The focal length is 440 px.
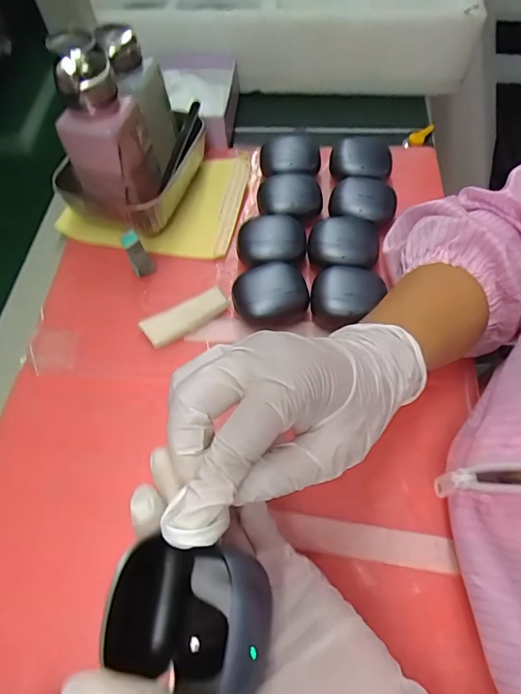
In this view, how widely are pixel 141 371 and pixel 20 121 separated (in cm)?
140.8

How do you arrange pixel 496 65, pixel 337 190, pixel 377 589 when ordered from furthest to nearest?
1. pixel 496 65
2. pixel 337 190
3. pixel 377 589

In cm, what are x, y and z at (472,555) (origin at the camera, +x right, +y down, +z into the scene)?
(10.7, 10.5, 22.1)

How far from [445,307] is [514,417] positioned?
3.37 inches

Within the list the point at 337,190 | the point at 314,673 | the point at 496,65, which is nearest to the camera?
the point at 314,673

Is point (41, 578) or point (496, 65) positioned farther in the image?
point (496, 65)

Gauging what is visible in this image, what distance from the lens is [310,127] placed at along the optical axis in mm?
475

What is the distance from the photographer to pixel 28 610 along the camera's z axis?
0.26 m

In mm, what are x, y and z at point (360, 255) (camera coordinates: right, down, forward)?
(80, -73, 352)

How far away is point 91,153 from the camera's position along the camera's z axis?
1.084ft

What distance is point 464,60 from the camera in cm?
47.4

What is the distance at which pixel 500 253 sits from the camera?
0.893 feet

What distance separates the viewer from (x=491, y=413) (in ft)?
0.73

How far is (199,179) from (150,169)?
2.56 inches

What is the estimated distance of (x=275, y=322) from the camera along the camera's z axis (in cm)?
33.8

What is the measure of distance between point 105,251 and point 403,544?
1.088ft

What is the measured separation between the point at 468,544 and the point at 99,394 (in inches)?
9.97

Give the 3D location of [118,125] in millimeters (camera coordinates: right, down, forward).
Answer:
(-103, -162, 321)

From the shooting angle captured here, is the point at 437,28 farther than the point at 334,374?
Yes

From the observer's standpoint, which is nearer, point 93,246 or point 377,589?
point 377,589

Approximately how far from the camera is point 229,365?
190 millimetres

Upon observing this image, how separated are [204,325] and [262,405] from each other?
0.596 feet

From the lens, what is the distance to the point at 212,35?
483mm
